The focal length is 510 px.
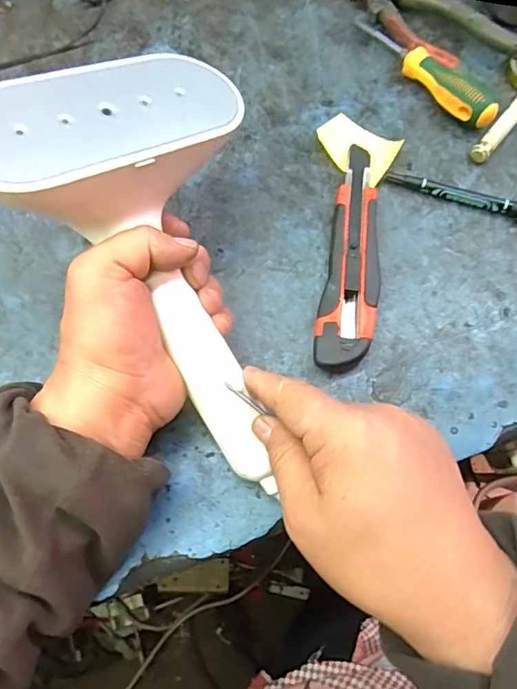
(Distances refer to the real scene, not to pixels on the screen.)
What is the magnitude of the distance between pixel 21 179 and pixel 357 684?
0.405m

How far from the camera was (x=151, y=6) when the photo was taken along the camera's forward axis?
0.478m

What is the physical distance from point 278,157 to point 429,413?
22.9cm

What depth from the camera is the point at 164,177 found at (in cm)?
29.2

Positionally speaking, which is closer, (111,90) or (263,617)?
(111,90)

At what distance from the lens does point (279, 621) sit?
1.005m

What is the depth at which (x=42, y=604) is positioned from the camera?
247 millimetres

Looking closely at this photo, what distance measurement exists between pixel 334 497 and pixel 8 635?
165 mm

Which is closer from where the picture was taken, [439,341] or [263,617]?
[439,341]

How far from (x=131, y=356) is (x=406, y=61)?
0.338 metres

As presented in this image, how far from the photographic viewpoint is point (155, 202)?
0.297 m

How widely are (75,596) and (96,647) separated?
2.895 feet

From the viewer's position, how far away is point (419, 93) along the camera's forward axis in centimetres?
42.4

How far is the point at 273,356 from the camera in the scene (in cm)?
35.1

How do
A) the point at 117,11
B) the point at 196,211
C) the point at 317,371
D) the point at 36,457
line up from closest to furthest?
the point at 36,457, the point at 317,371, the point at 196,211, the point at 117,11

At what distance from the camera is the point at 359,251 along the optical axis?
1.186ft

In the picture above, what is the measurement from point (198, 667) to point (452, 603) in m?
0.964

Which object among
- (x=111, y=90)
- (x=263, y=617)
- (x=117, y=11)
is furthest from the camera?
(x=263, y=617)

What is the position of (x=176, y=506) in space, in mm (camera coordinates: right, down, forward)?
(-51, 101, 315)

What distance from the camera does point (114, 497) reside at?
25.1cm

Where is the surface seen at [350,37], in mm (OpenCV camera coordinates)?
(82, -272, 453)

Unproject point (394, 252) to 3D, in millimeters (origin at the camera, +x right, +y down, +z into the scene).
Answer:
(99, -67, 373)

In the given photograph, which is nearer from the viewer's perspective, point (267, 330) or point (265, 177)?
point (267, 330)
